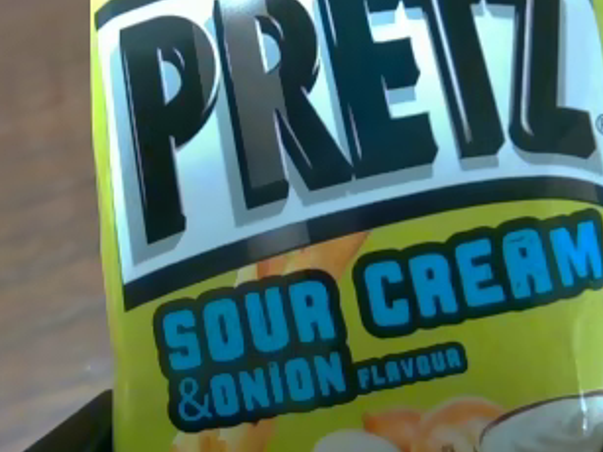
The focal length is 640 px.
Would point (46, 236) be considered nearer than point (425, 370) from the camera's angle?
No

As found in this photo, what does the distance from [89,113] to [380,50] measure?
0.07m

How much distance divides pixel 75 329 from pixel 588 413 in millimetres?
90

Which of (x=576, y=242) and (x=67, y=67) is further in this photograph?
(x=67, y=67)

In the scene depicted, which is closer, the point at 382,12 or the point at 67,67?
the point at 382,12

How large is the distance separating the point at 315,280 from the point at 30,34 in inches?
3.31

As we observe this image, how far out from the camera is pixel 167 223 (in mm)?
74

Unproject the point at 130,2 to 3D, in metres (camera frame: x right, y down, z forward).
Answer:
(-0.020, -0.027, 0.077)

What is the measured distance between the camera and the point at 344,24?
0.235 ft

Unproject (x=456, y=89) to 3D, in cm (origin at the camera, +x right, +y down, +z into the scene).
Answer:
(1.7, -1.5, 7.0)

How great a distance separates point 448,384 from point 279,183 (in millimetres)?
29

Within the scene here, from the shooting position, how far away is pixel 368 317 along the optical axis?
7.0 centimetres

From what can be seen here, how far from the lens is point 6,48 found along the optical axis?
0.400 ft

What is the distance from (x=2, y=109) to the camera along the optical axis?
0.401 feet

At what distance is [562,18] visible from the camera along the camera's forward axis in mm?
72

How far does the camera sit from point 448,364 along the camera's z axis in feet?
0.23

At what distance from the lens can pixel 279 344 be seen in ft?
0.23

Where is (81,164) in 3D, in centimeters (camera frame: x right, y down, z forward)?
(-4.1, -1.2, 12.0)

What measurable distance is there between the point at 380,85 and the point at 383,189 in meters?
0.01

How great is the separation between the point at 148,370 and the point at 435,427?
33 mm

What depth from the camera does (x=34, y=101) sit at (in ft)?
0.40
